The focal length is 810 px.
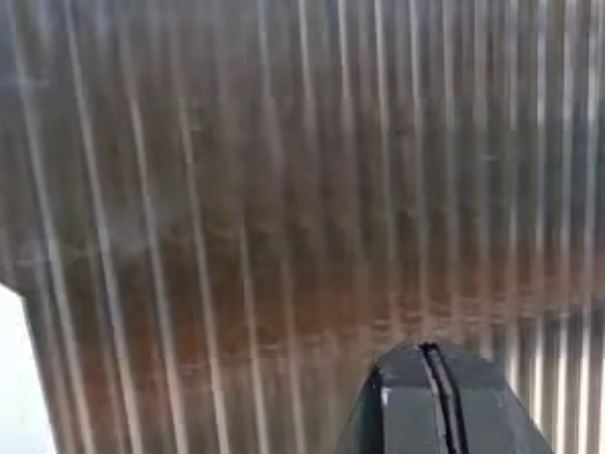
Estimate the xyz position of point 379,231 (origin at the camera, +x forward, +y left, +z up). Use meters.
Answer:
(0.157, -0.015, -0.001)

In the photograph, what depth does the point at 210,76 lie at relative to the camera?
137mm

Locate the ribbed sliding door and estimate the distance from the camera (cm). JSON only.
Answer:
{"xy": [538, 143], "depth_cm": 17.2}

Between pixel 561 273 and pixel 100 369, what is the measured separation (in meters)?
0.10

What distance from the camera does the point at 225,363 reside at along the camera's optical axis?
5.67 inches

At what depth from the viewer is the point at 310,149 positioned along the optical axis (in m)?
0.15

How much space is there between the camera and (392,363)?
90mm

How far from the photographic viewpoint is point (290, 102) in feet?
0.47

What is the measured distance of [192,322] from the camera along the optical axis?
140 mm

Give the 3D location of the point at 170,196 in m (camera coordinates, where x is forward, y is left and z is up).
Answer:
(0.135, 0.021, 0.005)

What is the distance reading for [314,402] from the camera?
15.4cm

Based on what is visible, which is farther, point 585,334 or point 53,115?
point 585,334

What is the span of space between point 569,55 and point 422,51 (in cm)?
3.8

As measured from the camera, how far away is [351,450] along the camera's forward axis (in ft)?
0.26

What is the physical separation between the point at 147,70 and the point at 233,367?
0.173 ft

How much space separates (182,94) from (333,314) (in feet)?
0.16

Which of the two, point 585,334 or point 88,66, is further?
point 585,334
